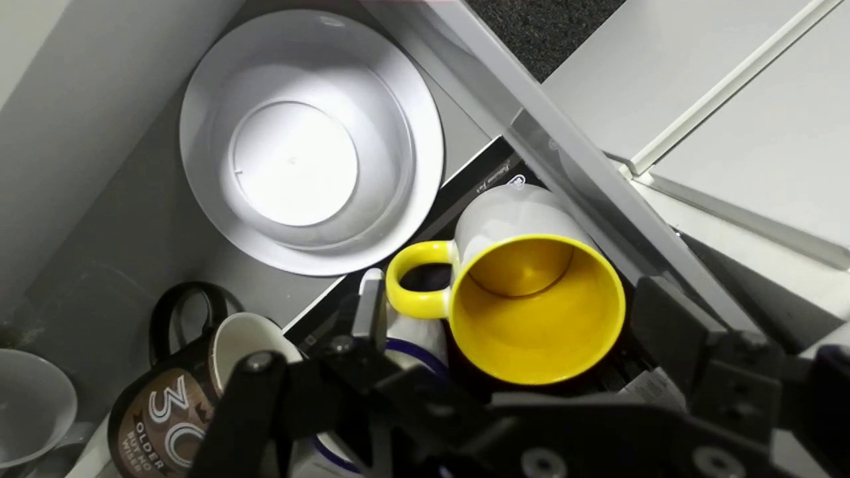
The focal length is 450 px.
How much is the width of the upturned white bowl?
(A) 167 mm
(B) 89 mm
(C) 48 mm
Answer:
A
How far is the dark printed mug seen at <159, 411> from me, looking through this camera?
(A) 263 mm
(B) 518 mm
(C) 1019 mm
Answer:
A
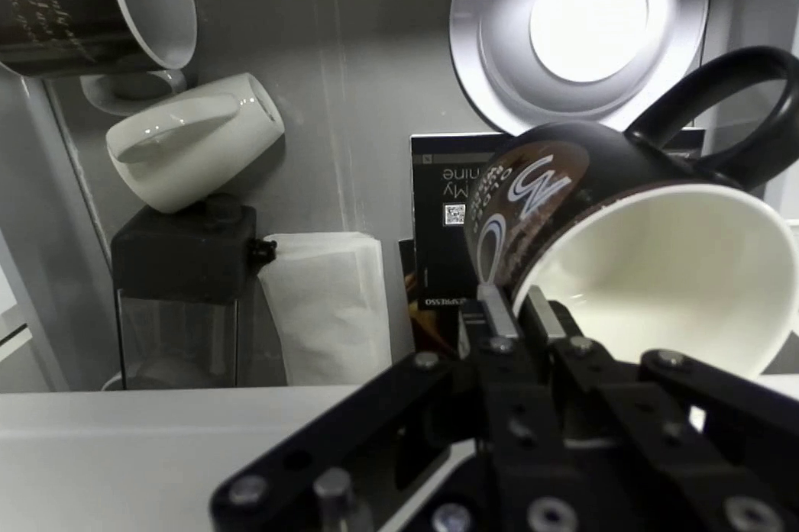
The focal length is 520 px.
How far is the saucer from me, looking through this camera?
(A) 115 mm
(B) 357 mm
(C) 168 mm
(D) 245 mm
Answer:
B
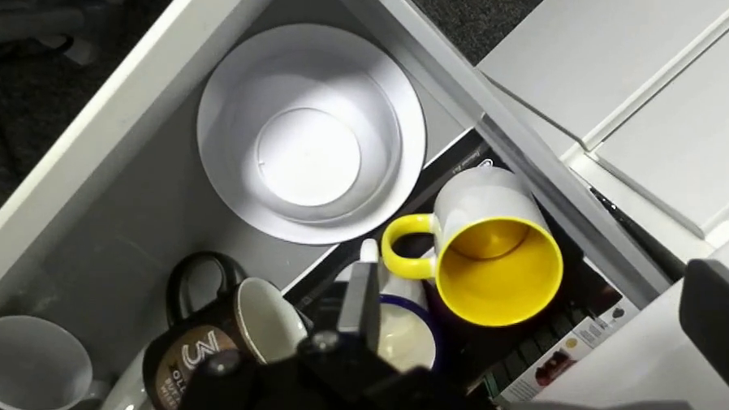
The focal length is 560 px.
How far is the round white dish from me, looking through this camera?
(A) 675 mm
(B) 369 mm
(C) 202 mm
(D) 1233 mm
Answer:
B
